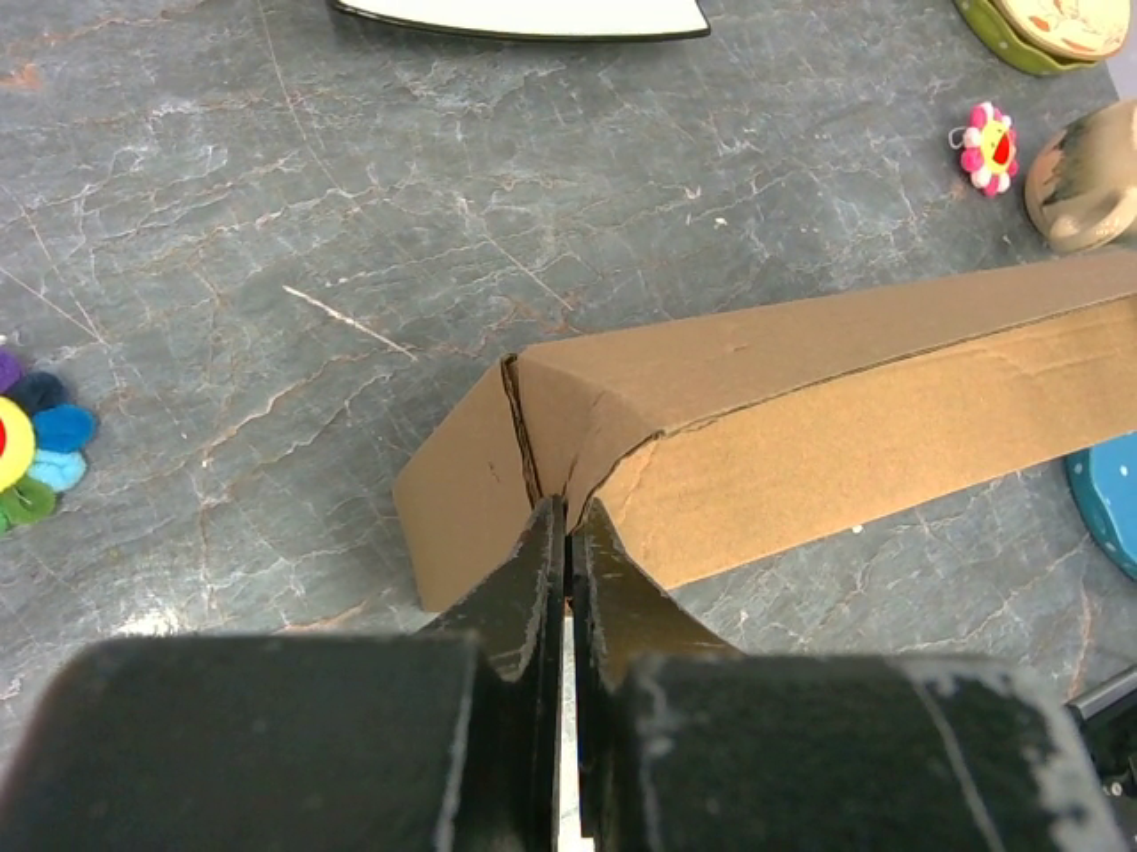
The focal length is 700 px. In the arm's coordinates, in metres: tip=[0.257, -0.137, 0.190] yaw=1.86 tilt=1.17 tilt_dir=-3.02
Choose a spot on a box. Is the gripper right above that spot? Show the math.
Box: at (739, 435)
Where the gripper would land: (490, 543)
Error right in the image ≈ 0.061 m
Error up in the image ≈ 0.029 m
Image right, in the arm's axes = (cos(yaw), sin(yaw)) = (cos(1.86), sin(1.86)) = (-0.285, 0.958)
Image up, in the arm's axes = (-sin(yaw), cos(yaw)) = (-0.958, -0.285)
Move = error right × image right + error up × image up = 0.061 × (-0.285, 0.958) + 0.029 × (-0.958, -0.285) = (-0.045, 0.050) m
Target = tip + move = (0.257, -0.137) + (-0.045, 0.050) = (0.212, -0.087) m
Length of the move = √((-0.045)² + 0.050²) = 0.067 m
Lined up (within 0.02 m)? 0.067 ≥ 0.02, so no
